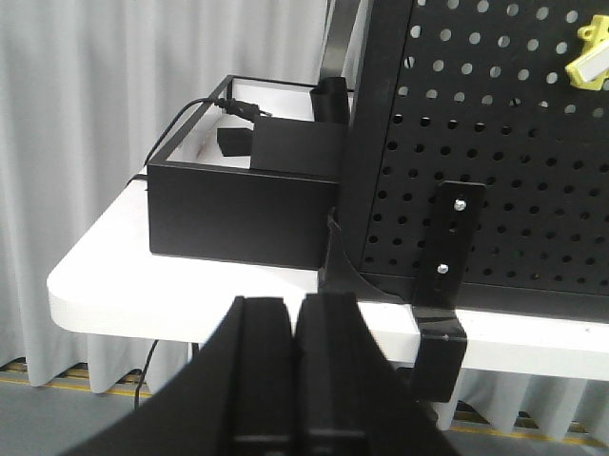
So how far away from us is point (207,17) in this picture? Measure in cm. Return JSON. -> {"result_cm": 95.0}
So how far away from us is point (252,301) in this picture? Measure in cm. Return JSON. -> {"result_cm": 10.7}
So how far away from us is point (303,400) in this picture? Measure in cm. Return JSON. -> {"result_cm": 7.5}
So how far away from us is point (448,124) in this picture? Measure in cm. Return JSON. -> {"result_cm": 27.3}
